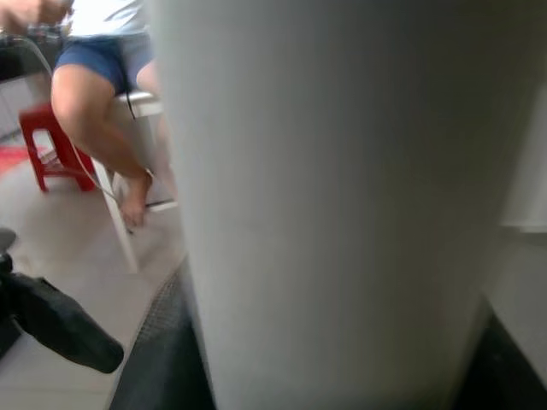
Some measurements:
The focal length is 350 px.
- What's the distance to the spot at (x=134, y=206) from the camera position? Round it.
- Approximately 100 centimetres.
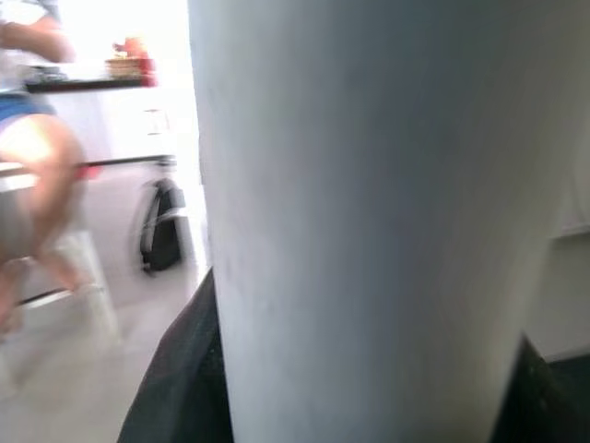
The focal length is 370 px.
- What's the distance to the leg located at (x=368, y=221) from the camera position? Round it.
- Approximately 5 centimetres.
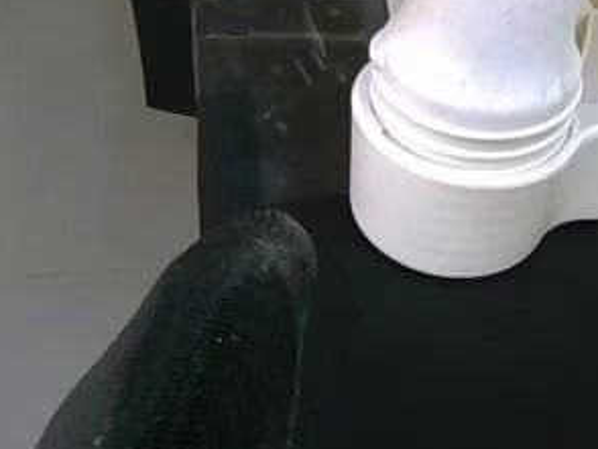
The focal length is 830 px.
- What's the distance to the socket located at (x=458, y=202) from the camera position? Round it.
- Approximately 19 centimetres.
